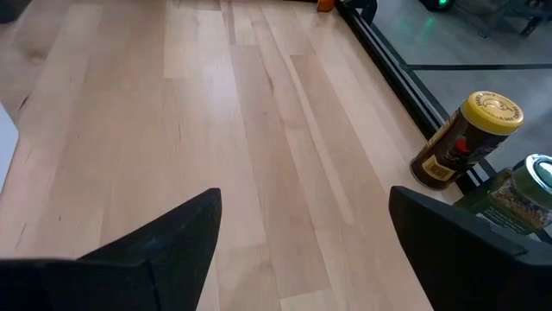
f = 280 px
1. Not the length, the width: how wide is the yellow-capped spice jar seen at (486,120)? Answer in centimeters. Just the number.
4.8
